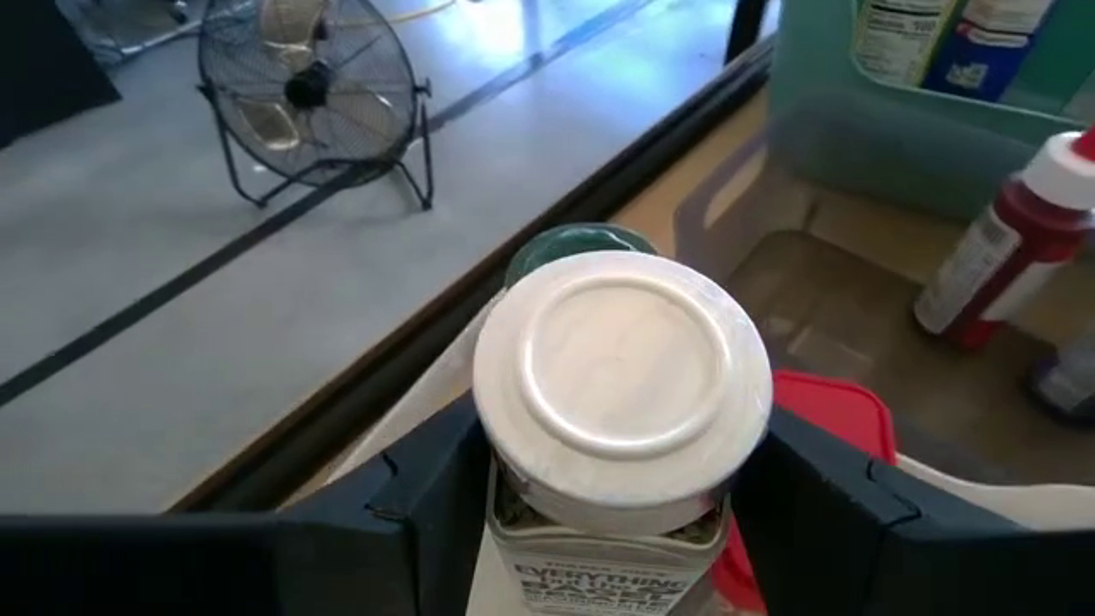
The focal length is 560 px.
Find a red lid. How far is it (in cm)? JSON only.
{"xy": [830, 402], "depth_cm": 15.1}
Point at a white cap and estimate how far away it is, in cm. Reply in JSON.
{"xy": [621, 379], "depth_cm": 8.0}
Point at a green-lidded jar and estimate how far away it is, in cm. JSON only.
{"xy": [579, 238], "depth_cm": 15.8}
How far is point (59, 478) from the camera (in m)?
1.135
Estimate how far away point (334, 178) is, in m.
1.589
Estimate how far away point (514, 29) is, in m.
2.319
